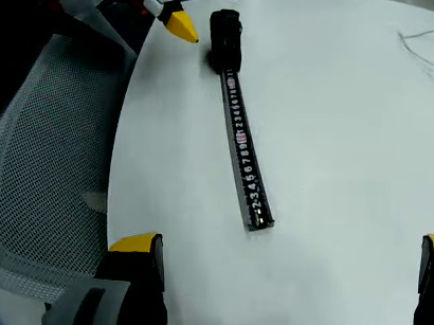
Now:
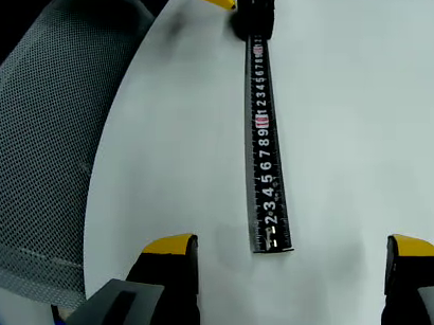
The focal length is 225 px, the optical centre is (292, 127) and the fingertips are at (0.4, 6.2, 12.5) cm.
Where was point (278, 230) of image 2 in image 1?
[263, 211]
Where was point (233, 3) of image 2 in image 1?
[198, 39]
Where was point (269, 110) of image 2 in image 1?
[245, 129]
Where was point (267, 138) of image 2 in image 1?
[246, 150]
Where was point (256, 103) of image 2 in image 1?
[235, 125]
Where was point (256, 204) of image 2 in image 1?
[246, 196]
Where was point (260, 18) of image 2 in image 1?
[231, 53]
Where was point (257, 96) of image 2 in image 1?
[235, 120]
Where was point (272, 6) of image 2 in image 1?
[239, 44]
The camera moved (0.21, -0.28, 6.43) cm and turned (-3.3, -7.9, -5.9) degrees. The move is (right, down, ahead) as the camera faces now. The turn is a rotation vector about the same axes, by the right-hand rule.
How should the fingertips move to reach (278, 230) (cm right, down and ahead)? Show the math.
In image 1: (263, 211)
Lens distortion: small
Corrected for the turn = (263, 211) rotated by (3.3, 7.9, 5.9) degrees = (287, 194)
Parallax in y = 194 − 230 = -36 px
Pixels from centre = 194 − 127 = 67 px
Depth = (focal length × move down − pixels from centre × move ahead) / parallax = (225 × (-0.28) − 67 × 6.43) / (-36) = (-63 − 430.81) / (-36) = -493.81 / (-36) = 13.7 cm
Right of the camera ≈ -0.9 cm
Down from the camera ≈ 6.8 cm
Offset = (right, down, depth) − fingertips = (-0.9, 6.8, 13.7) − (0.4, 6.2, 12.5) = (-1.3, 0.6, 1.2) cm
If I closed now, would that point be between the fingertips? maybe
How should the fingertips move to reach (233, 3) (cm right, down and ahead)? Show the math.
In image 1: (198, 39)
Lens distortion: too large to triangulate
Depth ≈ 17.5 cm
Right of the camera ≈ -5.3 cm
Down from the camera ≈ -11.1 cm
Offset = (right, down, depth) − fingertips = (-5.3, -11.1, 17.5) − (0.4, 6.2, 12.5) = (-5.7, -17.3, 5.0) cm
If I closed now, would that point be between the fingertips? no
